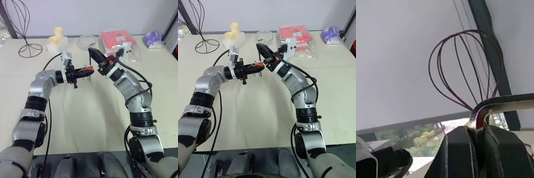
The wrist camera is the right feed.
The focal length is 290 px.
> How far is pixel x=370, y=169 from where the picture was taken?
0.159 meters
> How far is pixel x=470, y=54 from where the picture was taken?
0.850 meters
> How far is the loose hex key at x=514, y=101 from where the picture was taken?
0.103 meters
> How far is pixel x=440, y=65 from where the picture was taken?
0.910 meters
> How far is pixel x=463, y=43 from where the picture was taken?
0.850 meters
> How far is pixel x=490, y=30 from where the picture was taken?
0.817 meters
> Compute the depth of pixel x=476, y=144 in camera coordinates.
0.093 meters
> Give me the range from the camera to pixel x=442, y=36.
0.890 meters
